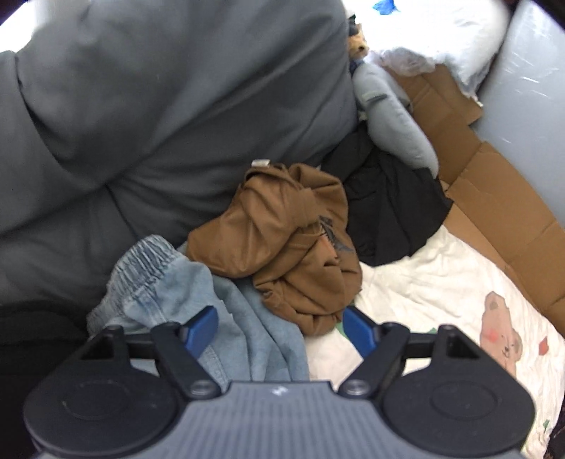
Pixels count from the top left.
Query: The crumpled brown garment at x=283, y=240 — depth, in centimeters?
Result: 28.4 centimeters
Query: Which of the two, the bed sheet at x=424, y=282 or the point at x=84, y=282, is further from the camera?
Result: the bed sheet at x=424, y=282
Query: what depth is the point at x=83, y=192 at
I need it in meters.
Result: 0.245 meters
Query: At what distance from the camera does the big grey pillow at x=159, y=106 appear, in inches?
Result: 9.9 inches
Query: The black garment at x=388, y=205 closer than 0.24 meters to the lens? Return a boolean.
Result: false
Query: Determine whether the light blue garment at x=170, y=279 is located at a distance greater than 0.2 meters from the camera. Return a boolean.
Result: true
